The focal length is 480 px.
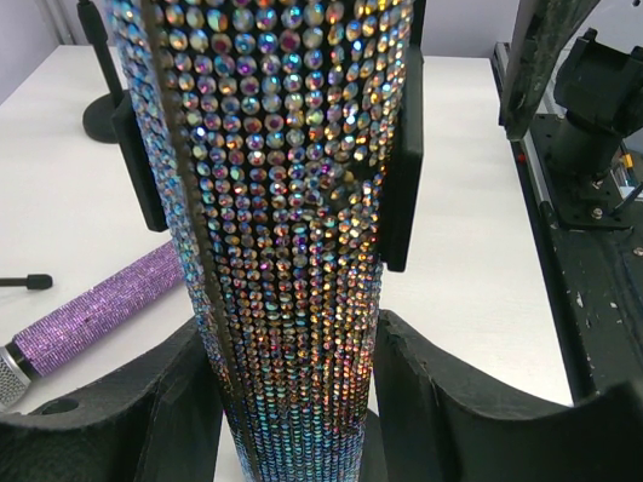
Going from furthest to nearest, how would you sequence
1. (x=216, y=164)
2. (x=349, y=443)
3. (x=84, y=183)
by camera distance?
(x=84, y=183)
(x=349, y=443)
(x=216, y=164)

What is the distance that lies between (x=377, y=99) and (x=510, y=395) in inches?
2.07

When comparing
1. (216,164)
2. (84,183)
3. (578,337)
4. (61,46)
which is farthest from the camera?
(61,46)

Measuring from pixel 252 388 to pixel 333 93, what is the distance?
67mm

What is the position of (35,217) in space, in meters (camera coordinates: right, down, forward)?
(-0.314, -0.026, 0.512)

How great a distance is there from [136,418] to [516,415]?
5.2cm

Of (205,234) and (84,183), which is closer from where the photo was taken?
(205,234)

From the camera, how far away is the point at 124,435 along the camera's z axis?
0.197 feet

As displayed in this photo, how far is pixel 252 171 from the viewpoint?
0.067 m

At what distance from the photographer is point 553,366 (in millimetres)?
387

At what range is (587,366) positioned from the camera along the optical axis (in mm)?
385

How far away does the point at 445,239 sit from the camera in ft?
1.587

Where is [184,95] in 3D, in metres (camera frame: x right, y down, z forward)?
(-0.018, -0.019, 0.061)

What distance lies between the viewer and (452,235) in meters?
0.486

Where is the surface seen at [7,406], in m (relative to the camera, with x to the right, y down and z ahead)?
(-0.239, 0.126, 0.349)

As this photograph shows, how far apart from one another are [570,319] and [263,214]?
1.394 ft

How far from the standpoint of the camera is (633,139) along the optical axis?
588mm

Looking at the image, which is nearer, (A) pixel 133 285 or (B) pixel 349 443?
(B) pixel 349 443

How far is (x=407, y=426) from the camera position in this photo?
9.7 cm

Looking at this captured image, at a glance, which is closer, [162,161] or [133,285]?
[162,161]

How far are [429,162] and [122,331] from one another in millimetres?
380

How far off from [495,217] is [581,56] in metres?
0.168

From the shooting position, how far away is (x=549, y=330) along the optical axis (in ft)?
1.347
